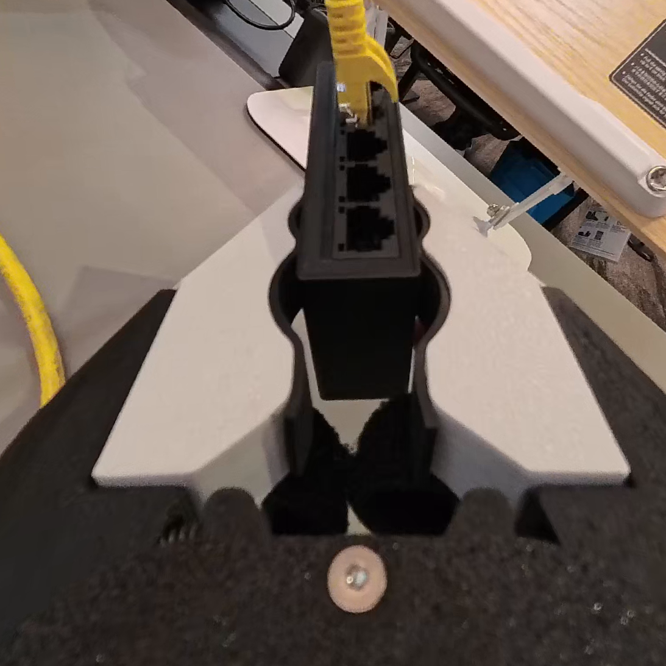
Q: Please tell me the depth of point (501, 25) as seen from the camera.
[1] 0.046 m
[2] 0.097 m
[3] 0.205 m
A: 3
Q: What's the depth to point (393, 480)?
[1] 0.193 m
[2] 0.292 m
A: 1
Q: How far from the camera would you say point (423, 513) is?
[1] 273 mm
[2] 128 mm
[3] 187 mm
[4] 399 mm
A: 3
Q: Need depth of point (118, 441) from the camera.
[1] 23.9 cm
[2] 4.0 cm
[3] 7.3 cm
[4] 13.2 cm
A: 3
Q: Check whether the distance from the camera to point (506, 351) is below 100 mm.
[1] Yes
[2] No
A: 1
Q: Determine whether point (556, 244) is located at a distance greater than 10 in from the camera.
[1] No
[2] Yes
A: 2
